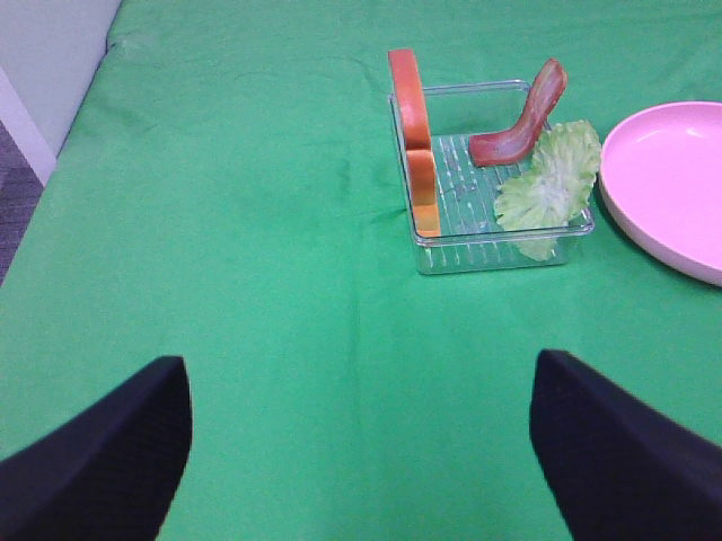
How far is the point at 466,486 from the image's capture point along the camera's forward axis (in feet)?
1.121

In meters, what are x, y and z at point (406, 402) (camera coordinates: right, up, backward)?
(0.032, -0.106, -0.377)

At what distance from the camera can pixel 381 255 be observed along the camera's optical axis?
18.15 inches

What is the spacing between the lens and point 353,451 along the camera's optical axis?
1.174 ft

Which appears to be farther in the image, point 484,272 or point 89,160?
point 89,160

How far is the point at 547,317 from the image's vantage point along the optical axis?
0.417 m

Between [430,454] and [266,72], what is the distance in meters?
0.464

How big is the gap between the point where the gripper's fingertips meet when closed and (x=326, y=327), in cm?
30.0

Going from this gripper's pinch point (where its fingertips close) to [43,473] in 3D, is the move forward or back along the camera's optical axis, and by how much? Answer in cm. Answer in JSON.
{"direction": "back", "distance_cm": 4.7}

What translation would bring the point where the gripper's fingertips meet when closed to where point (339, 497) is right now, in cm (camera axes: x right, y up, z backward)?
(-1.2, -12.1, -21.9)

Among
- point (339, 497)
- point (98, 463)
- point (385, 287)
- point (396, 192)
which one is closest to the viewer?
point (98, 463)

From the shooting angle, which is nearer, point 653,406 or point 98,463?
point 98,463

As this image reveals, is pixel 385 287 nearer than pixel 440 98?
Yes

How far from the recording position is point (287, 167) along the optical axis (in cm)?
53.6

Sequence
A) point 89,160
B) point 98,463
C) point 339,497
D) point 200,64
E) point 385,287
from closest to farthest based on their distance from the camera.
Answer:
point 98,463 → point 339,497 → point 385,287 → point 89,160 → point 200,64

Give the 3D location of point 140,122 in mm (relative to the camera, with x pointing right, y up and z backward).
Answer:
(-230, 130, -590)

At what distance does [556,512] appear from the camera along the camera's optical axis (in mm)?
331

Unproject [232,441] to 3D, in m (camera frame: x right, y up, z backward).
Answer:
(-0.082, -0.127, -0.365)

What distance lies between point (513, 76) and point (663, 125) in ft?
0.548

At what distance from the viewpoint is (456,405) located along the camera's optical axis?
37.5 cm

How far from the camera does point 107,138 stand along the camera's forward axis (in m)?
0.574

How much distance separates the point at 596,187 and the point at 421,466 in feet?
0.981

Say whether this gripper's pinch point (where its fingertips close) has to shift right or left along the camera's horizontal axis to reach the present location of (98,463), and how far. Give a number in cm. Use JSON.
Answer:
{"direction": "left", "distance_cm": 3.7}

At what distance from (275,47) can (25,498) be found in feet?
2.199

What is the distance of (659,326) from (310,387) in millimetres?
256

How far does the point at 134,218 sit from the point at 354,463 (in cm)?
29.4

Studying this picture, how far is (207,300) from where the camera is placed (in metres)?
0.438
